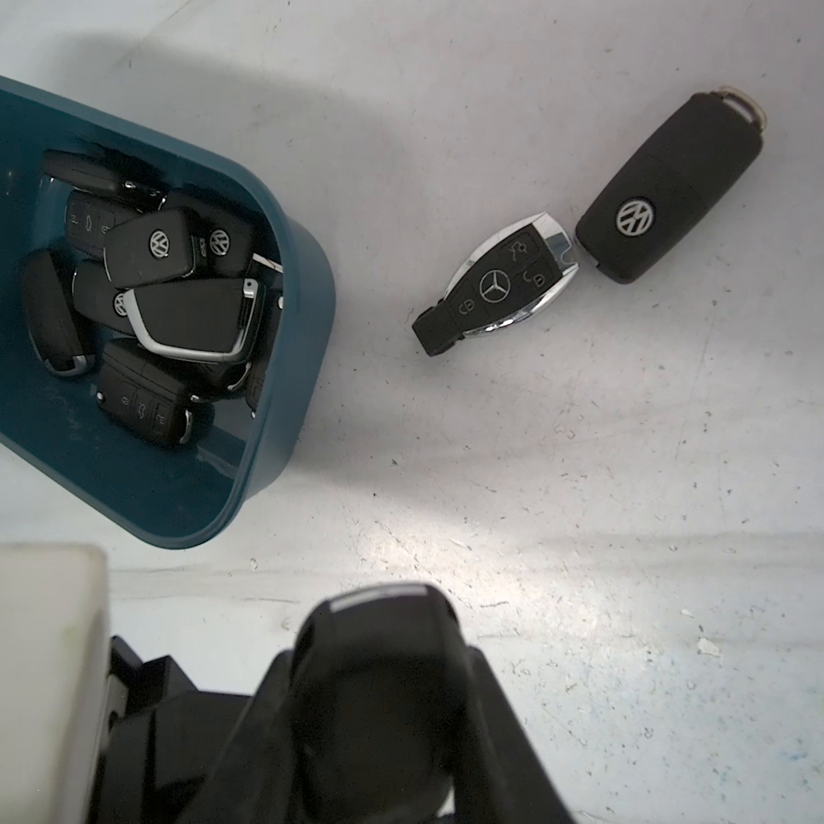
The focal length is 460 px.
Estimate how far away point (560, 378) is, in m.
0.21
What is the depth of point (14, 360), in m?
0.30
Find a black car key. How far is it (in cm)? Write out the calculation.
Position in the image: (695, 156)
Edges: (638, 149), (706, 212)
Span in the image = √((706 − 638)² + (212 − 149)²) = 93 px
True span ≈ 3.3 cm
Distance = focal length × true span / span in the image = 460 × 3.3 / 93 = 16.3 cm
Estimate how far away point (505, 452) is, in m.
0.22
